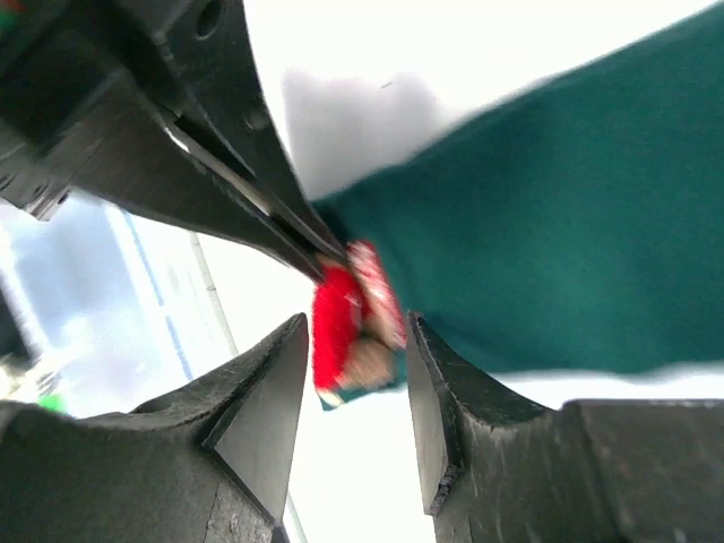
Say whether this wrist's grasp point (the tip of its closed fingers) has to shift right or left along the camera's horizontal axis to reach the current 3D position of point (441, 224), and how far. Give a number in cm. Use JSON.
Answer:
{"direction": "right", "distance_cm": 2.9}

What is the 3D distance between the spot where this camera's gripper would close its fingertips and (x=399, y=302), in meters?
0.028

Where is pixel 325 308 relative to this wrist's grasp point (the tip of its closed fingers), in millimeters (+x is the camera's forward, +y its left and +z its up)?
(20, 12, 4)

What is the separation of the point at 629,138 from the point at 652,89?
0.039ft

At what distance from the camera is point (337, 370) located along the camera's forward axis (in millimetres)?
167

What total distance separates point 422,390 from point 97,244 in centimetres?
35.6

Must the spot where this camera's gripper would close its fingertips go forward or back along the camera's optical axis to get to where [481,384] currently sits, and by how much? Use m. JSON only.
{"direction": "back", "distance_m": 0.061}

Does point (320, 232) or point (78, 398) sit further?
point (78, 398)

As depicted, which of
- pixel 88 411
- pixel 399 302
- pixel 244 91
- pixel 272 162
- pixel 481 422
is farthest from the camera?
pixel 88 411

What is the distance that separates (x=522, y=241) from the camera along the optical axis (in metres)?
0.138

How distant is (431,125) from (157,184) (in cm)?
8.9

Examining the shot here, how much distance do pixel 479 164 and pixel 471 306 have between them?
0.048 m

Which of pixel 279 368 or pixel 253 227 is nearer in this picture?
pixel 279 368

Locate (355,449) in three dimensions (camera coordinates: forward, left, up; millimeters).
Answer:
(230, 8, -94)

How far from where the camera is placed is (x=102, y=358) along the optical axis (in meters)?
0.455

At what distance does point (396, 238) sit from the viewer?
0.539ft

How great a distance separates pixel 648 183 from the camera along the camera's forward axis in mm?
113

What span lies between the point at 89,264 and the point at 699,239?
433 millimetres

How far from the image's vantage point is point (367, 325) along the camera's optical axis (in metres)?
0.176

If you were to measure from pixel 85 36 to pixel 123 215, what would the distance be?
0.267 m

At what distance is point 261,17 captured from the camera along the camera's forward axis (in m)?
0.179

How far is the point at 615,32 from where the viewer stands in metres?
0.108

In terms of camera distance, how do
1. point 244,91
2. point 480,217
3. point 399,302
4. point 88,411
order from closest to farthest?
point 244,91 < point 480,217 < point 399,302 < point 88,411

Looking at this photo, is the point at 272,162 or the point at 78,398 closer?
the point at 272,162

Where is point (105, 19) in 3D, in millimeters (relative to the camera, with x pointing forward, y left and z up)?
(74, 45, 42)

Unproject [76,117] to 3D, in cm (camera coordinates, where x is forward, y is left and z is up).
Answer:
(6.7, 4.5, 2.3)

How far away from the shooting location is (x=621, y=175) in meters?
0.116
